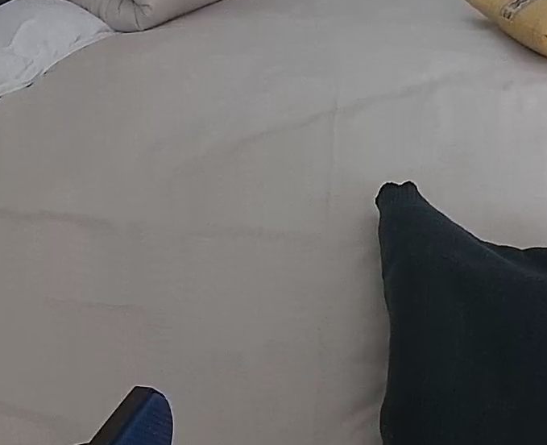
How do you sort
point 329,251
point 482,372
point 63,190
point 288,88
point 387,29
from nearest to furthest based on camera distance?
point 482,372
point 329,251
point 63,190
point 288,88
point 387,29

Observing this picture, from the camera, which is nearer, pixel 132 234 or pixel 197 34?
pixel 132 234

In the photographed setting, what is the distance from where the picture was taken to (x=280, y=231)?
506 mm

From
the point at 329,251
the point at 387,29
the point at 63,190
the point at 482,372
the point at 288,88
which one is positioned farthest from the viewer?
the point at 387,29

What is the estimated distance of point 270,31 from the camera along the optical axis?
3.472 ft

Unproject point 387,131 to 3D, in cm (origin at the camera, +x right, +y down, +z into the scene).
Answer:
(15.3, -12.6, 67.0)

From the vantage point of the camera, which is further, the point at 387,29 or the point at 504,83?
the point at 387,29

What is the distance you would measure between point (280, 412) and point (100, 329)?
181mm

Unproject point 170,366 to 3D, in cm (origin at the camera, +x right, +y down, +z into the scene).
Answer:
(-8.4, 11.0, 38.0)

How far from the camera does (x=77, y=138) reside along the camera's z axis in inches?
27.75

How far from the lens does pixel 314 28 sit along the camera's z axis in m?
1.07

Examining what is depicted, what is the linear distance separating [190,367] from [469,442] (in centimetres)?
21.5

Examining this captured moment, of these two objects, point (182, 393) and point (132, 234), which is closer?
point (182, 393)

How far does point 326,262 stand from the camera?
466mm

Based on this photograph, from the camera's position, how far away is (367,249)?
0.48 meters

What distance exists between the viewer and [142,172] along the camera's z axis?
0.61m

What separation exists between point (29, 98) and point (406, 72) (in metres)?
0.70

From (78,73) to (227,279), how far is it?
67.9 centimetres

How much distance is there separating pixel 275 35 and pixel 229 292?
75.5 cm

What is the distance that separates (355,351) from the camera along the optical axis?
1.246 feet

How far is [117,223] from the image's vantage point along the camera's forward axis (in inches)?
21.19

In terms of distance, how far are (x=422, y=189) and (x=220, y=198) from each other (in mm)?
229

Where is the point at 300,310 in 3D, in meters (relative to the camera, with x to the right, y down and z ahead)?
(0.022, 0.074, 0.419)
